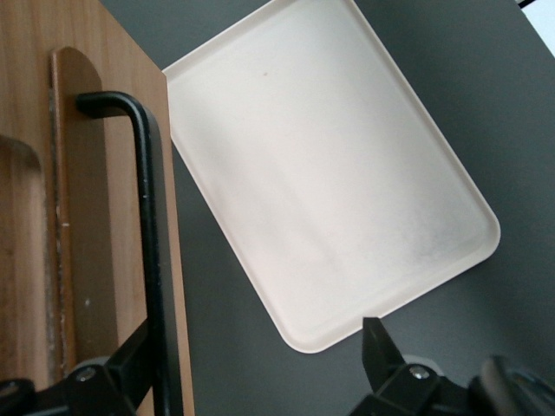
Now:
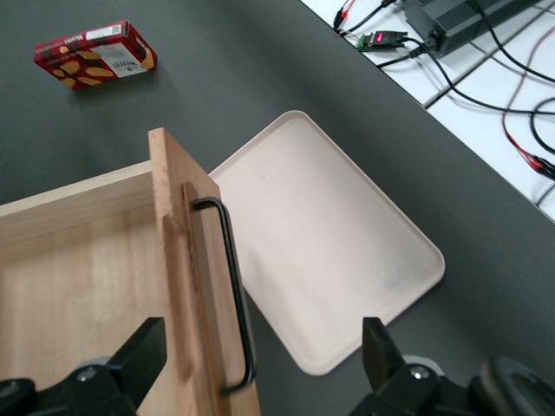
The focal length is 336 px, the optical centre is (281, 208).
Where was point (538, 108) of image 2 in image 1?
out of view
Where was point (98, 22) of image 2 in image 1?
out of view
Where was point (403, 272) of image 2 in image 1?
[440, 239]
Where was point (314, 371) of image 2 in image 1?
[303, 347]
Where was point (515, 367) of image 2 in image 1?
on the gripper
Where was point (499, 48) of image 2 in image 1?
out of view
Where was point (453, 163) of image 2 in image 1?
[542, 97]
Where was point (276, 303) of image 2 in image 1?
[262, 256]
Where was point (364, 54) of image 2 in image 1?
out of view
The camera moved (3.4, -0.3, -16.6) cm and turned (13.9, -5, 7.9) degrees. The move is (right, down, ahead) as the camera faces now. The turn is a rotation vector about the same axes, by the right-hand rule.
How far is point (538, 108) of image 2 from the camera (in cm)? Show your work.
In image 1: out of view, so can't triangulate
Estimated depth ≈ 53.5 cm
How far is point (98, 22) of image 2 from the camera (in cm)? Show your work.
In image 1: out of view, so can't triangulate
Estimated depth ≈ 80.0 cm
